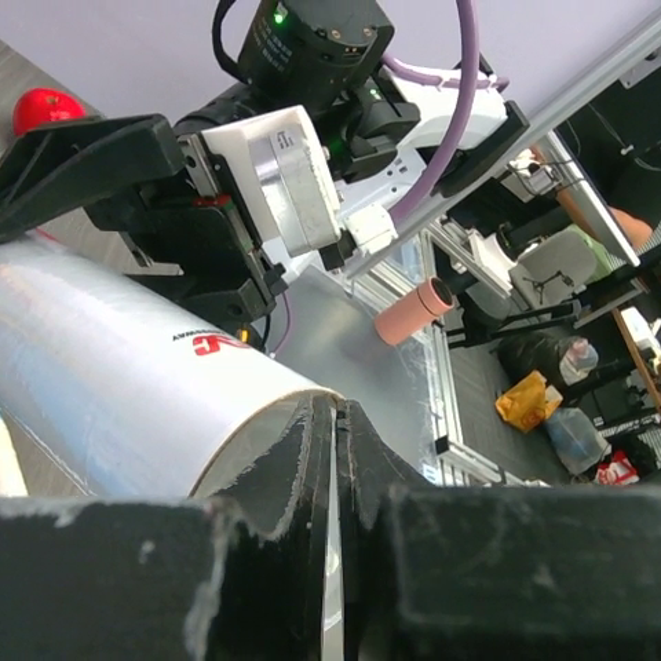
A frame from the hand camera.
<question>If something struck the bag seen at <529, 402> on its right as seen in the photo, would the bag seen at <529, 402> move toward the edge or the middle of the frame?</question>
<answer>the middle</answer>
<question>The white tube seen at <73, 317> sits toward which compass direction, east or west, if this photo was taken with the camera level and looking north?</question>
<answer>west</answer>
<question>To protect a centred gripper from the bag seen at <529, 402>, on which side should a bumper pad go, left or right?</question>
<answer>right</answer>
<question>When the white tube seen at <73, 317> is dragged toward the photo's centre, which side of it trails, left or right?</question>
<answer>left</answer>
